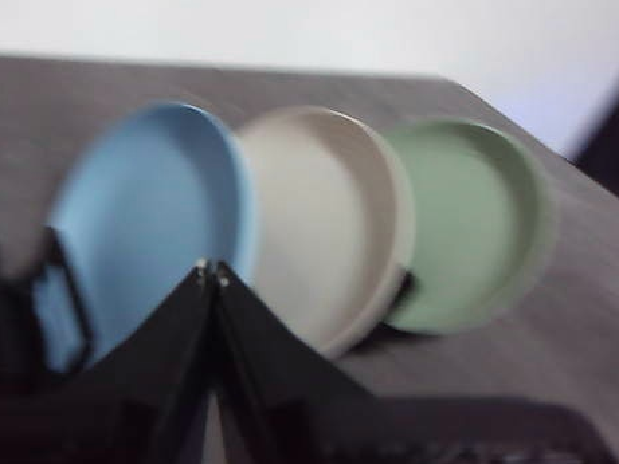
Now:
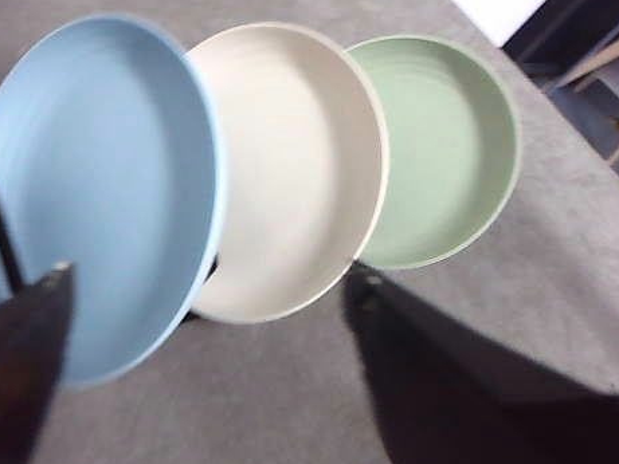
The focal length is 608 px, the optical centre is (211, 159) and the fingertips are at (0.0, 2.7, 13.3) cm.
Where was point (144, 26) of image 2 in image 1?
[187, 106]
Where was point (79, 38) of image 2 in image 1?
[135, 126]
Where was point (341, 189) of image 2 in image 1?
[372, 240]
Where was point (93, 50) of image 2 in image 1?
[146, 135]
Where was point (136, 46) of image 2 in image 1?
[181, 126]
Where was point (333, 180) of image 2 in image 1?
[364, 233]
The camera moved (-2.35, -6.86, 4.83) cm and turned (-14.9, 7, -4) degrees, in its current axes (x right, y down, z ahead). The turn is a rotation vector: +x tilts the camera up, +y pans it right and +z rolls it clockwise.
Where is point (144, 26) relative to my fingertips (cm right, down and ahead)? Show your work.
In image 1: (187, 106)
Lens distortion: small
Corrected for the turn = (187, 106) rotated by (14.9, -7, 4) degrees = (118, -67)
Shift in y = -67 - 26 = -93 px
Pixels from centre = -67 - 159 = -226 px
Depth = (focal length * move down - pixels from centre * move ahead) / shift = (608 * (-6.86) - (-226) * 4.83) / (-93) = (-4170.88 - (-1091.58)) / (-93) = -3079.3 / (-93) = 33.1 cm
Right of the camera = (x - centre x) * depth / focal length = (144 - 211) * 33.1 / 608 = -3.6 cm
Down from the camera = (y - centre y) * depth / focal length = (26 - 159) * 33.1 / 608 = -7.2 cm
From the fingertips = (right, down, depth) - fingertips = (-3.6, -7.2, 33.1) - (0.0, 2.7, 13.3) = (-3.6, -9.9, 19.8) cm
Would the fingertips close on that exact spot? no
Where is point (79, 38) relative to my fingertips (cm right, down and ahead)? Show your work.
In image 1: (135, 126)
Lens distortion: small
Corrected for the turn = (135, 126) rotated by (14.9, -7, 4) degrees = (60, -50)
Shift in y = -50 - 38 = -88 px
Pixels from centre = -50 - 159 = -209 px
Depth = (focal length * move down - pixels from centre * move ahead) / shift = (608 * (-6.86) - (-209) * 4.83) / (-88) = (-4170.88 - (-1009.47)) / (-88) = -3161.41 / (-88) = 35.9 cm
Right of the camera = (x - centre x) * depth / focal length = (79 - 211) * 35.9 / 608 = -7.8 cm
Down from the camera = (y - centre y) * depth / focal length = (38 - 159) * 35.9 / 608 = -7.1 cm
From the fingertips = (right, down, depth) - fingertips = (-7.8, -7.1, 35.9) - (0.0, 2.7, 13.3) = (-7.8, -9.8, 22.6) cm
Would the fingertips close on that exact spot? no
